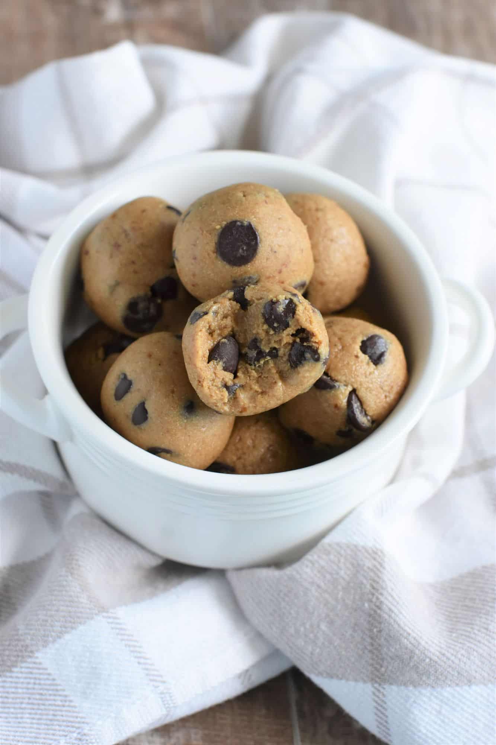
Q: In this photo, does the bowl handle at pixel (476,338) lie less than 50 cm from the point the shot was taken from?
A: yes
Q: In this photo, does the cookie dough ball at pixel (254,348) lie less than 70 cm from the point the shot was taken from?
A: yes
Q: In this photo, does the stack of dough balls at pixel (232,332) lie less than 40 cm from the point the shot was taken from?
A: yes
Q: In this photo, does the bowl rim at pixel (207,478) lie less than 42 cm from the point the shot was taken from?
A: yes
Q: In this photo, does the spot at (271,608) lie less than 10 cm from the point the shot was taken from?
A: no
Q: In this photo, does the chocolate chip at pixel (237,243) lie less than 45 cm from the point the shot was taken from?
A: yes
